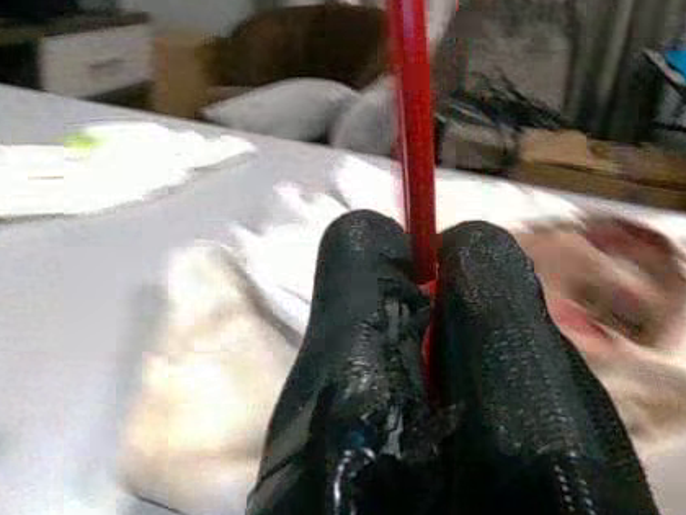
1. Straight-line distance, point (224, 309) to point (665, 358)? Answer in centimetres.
About 25.0 cm
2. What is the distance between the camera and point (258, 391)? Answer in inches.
About 13.9 in
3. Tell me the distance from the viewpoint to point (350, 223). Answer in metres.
About 0.094 m
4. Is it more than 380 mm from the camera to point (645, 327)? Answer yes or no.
No
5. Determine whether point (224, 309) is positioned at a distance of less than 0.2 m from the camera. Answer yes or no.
No
